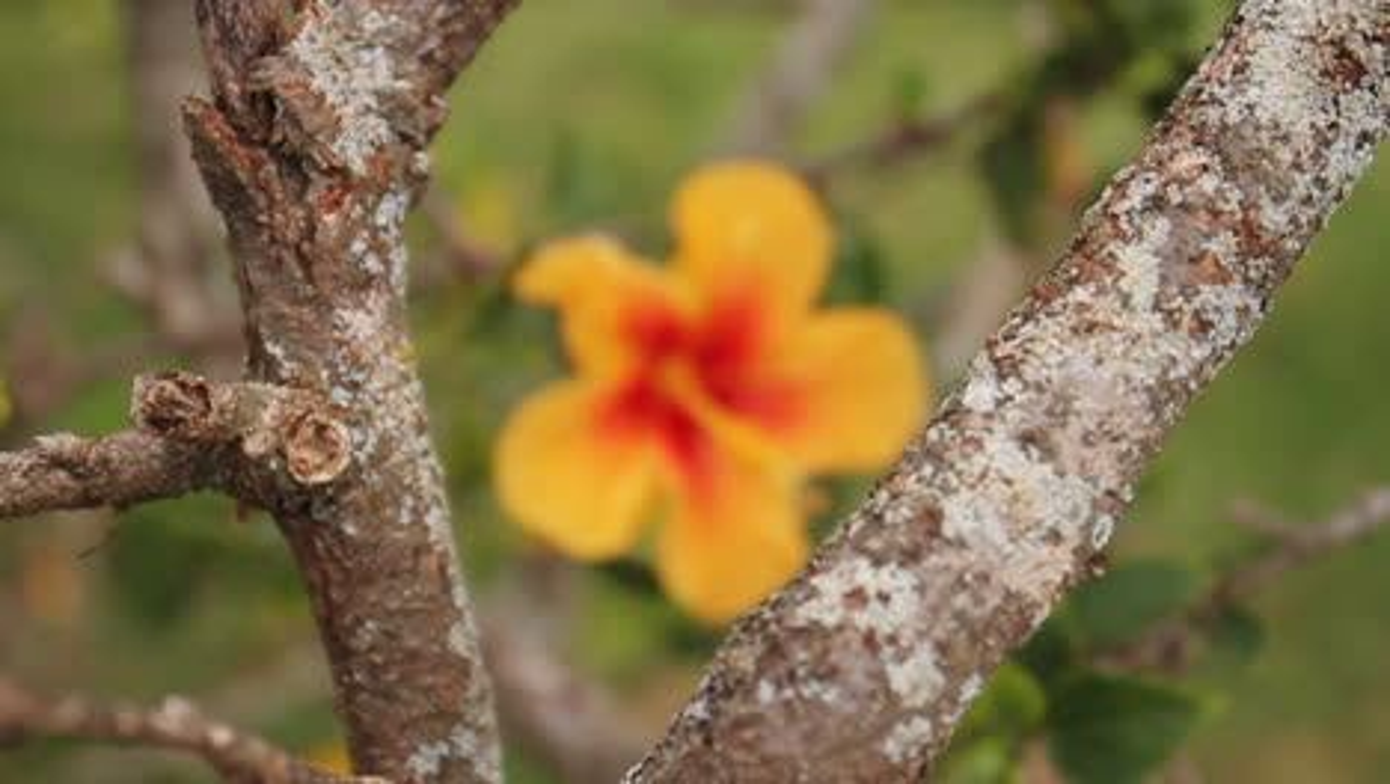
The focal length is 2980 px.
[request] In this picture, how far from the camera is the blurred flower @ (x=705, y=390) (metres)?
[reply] ~0.693 m
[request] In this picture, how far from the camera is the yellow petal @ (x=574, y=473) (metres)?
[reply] ~0.651 m
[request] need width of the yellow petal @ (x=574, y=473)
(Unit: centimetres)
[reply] ~3.9 cm
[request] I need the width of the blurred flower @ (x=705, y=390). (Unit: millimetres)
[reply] ~93 mm
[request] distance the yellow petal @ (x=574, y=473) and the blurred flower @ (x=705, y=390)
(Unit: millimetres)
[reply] ~54 mm
